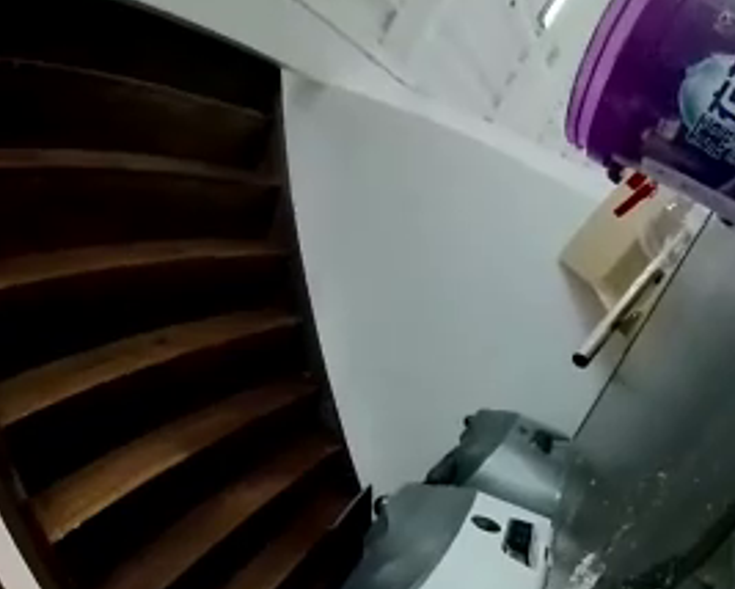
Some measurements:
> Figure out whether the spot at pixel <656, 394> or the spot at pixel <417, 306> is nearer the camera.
The spot at pixel <656, 394>
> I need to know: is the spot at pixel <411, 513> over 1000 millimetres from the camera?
No
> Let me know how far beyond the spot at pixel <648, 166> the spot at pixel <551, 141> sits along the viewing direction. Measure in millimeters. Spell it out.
Four thousand six hundred forty-six millimetres
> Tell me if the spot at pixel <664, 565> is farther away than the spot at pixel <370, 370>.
No
